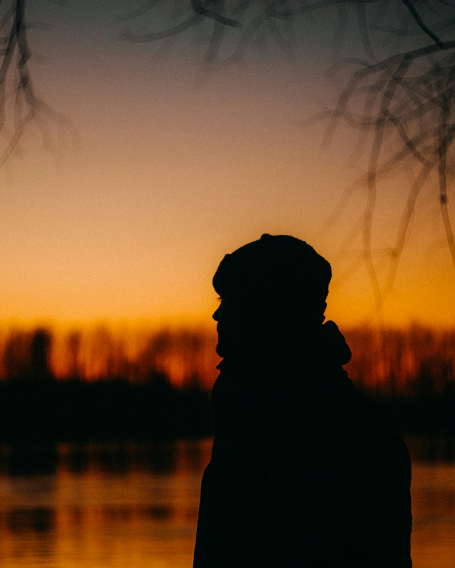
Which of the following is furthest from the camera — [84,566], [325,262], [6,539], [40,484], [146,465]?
[146,465]

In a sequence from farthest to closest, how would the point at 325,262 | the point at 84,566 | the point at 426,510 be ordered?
the point at 426,510 > the point at 84,566 > the point at 325,262

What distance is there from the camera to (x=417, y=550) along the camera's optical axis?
20.5 meters

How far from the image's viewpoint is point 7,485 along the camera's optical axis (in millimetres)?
43156

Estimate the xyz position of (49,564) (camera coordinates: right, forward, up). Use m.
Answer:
(-3.93, 18.97, -6.20)

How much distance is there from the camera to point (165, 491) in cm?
3831

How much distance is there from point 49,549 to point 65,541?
178 centimetres

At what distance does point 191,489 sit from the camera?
3900cm

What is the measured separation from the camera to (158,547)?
21031 millimetres

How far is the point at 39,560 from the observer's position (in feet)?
64.1

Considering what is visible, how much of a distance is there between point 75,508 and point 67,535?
810 cm

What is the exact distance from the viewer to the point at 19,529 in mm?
25453

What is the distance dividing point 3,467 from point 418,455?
31991 mm

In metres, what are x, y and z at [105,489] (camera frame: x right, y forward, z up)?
(-5.71, 40.28, -9.66)

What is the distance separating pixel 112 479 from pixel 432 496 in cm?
1949

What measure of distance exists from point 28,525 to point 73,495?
38.0 feet

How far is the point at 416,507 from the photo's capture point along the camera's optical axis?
30203 mm

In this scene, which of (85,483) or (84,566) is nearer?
(84,566)

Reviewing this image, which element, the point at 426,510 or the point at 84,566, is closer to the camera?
the point at 84,566

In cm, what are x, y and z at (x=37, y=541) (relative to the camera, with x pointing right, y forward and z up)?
(-509, 2294, -689)

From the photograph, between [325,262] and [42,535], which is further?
[42,535]

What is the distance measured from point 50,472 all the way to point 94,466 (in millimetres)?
7467

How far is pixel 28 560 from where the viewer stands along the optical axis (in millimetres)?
19609
